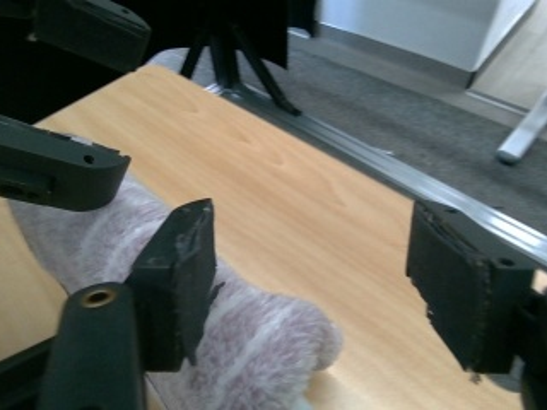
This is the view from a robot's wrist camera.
[request] please estimate depth for point (x=14, y=185)
Give it in inches.
[reply] 4.3 inches.
[request] How far back from the lens is point (x=546, y=231)? Give it in inches.
[reply] 40.7 inches.
[request] What's the z-distance of point (x=50, y=301) from the camera? Give it in inches.
[reply] 12.5 inches.
[request] Could you estimate how much farther point (x=229, y=40) is from the camera than point (x=392, y=335)? Give it in inches.
[reply] 43.8 inches.
[request] please estimate depth for point (x=223, y=77)
Give it in inches.
[reply] 59.1 inches.
[request] Let me know the depth of point (x=499, y=108). Give it in inches.
[reply] 53.3 inches.
[request] Give the 3D distance separating point (x=14, y=185) and point (x=499, y=108). Give it in inches.
[reply] 62.4 inches.
